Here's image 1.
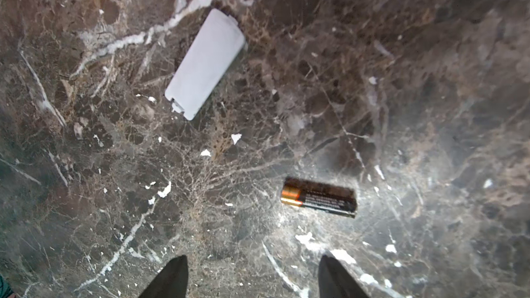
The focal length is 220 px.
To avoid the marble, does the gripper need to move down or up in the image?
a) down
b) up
a) down
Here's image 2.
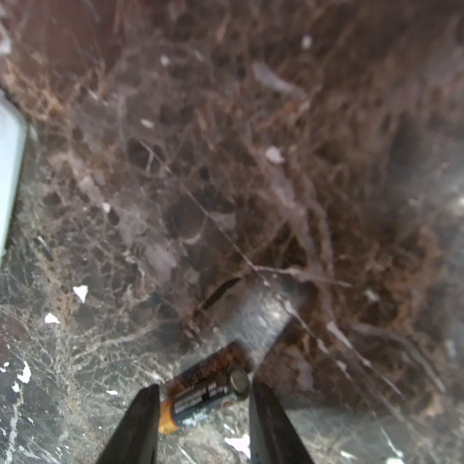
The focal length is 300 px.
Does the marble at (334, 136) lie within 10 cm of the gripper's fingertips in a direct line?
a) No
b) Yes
b) Yes
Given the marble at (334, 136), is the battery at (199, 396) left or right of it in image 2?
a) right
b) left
b) left
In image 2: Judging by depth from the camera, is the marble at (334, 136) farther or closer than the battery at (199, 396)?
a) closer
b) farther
a) closer
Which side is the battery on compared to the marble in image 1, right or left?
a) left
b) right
a) left
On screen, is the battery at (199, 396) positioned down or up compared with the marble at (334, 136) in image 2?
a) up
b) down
b) down
